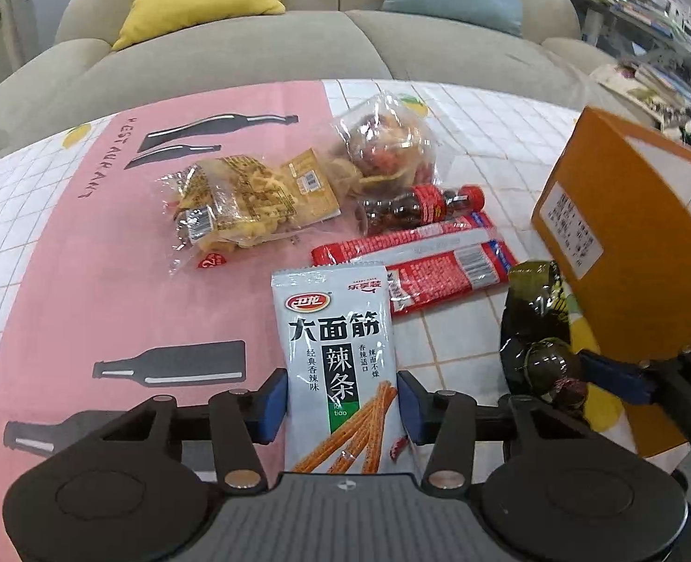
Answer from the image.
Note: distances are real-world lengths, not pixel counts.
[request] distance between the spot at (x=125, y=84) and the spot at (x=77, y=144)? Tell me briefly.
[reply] Estimated: 7.9 in.
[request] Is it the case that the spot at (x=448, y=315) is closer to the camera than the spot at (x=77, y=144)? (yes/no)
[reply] yes
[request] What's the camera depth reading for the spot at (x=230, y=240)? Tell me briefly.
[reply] I'd estimate 7.8 in.
